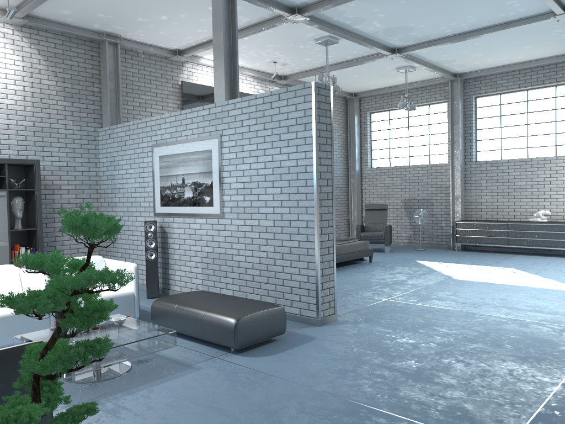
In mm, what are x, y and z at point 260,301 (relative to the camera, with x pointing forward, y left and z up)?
(4710, 215, -863)

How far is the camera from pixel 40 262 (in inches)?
76.0

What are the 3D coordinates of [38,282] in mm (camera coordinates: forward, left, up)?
(4769, 2374, -686)

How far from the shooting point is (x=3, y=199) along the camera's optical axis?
21.0 feet

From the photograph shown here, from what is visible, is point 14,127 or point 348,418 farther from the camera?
point 14,127

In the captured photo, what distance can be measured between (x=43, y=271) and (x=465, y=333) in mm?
3975

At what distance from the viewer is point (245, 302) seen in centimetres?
464

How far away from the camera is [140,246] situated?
7263 millimetres

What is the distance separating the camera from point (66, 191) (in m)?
7.61

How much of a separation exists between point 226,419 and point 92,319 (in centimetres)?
151

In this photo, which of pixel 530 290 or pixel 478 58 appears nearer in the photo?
pixel 530 290

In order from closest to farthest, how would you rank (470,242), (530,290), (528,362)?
1. (528,362)
2. (530,290)
3. (470,242)

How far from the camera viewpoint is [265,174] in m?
5.47

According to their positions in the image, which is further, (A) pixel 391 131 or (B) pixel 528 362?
(A) pixel 391 131

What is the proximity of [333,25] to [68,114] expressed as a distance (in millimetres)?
4355

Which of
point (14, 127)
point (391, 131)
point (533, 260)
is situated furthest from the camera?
point (391, 131)

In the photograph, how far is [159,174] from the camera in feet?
22.4

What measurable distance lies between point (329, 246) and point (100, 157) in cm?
462

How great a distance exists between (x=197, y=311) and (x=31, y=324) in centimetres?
154

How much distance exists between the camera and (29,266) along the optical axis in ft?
6.28

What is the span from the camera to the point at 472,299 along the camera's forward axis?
612 cm

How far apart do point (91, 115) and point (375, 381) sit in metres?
6.39

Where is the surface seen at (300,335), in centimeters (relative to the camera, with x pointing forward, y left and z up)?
(472, -18, -119)
